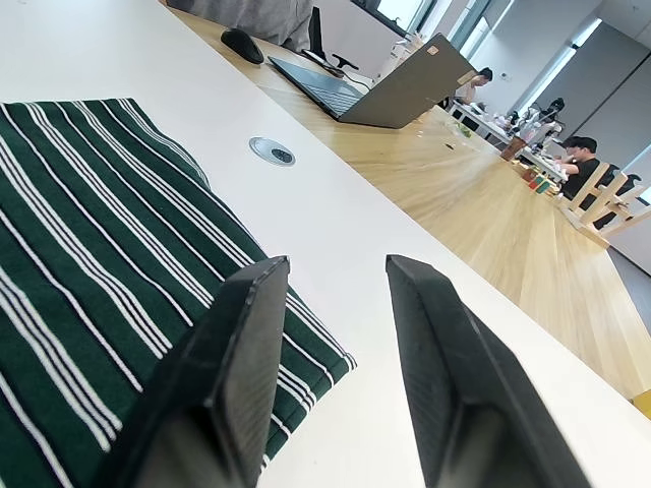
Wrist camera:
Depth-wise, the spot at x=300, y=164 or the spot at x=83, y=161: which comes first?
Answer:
the spot at x=83, y=161
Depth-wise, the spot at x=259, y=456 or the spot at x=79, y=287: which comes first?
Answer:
the spot at x=259, y=456
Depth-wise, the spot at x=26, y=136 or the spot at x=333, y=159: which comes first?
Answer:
the spot at x=26, y=136
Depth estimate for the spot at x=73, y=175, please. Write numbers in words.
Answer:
twenty centimetres
